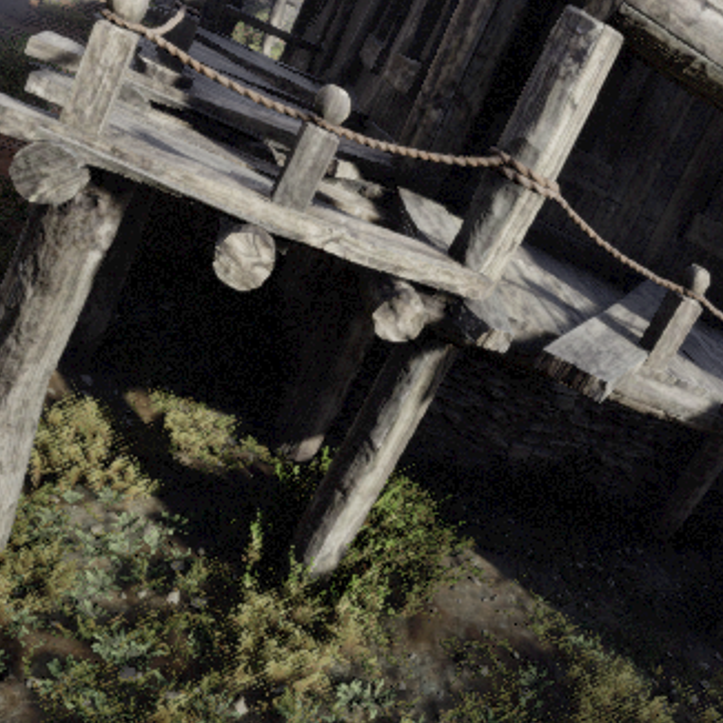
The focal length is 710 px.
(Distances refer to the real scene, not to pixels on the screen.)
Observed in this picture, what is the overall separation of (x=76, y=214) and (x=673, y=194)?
5610 millimetres

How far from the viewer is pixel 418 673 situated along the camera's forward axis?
5.46 metres

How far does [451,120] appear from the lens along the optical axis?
20.2ft

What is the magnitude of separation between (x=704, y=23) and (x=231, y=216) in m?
3.06

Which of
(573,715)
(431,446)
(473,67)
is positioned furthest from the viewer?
(431,446)

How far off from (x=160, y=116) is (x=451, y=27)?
8.07 ft

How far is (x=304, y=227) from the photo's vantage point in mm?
4206

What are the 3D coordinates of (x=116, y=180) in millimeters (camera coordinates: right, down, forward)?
(-1318, -978, 4167)

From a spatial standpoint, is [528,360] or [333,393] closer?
[528,360]

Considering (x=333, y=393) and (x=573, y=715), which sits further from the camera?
(x=333, y=393)

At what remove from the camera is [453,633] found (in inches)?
235

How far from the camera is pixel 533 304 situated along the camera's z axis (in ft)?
17.1

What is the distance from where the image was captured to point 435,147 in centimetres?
621

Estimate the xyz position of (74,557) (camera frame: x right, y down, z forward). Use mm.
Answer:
(-2077, 1466, 5404)

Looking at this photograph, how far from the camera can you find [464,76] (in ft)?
19.7

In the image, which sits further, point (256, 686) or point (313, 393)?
point (313, 393)

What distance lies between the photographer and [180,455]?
22.2 ft

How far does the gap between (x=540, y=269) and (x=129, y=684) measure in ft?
14.8

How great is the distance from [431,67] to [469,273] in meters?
2.56

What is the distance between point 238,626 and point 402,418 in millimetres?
1910

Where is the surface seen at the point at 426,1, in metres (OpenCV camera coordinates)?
(0.72, -3.64, 7.46)

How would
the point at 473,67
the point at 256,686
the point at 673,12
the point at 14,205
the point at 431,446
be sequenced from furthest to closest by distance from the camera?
the point at 14,205, the point at 431,446, the point at 473,67, the point at 256,686, the point at 673,12

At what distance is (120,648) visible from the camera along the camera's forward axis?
15.6ft
